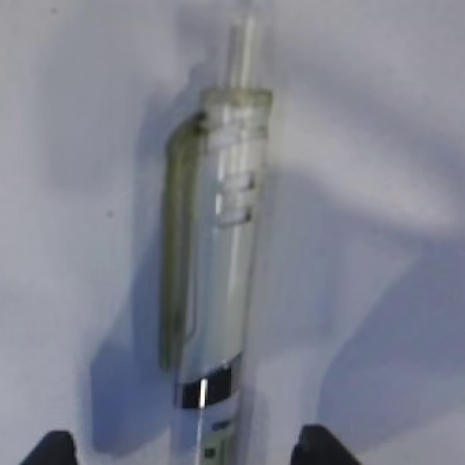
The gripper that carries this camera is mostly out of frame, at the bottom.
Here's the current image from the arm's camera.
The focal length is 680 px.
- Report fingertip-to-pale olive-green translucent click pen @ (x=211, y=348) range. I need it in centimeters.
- 2.0 centimeters.
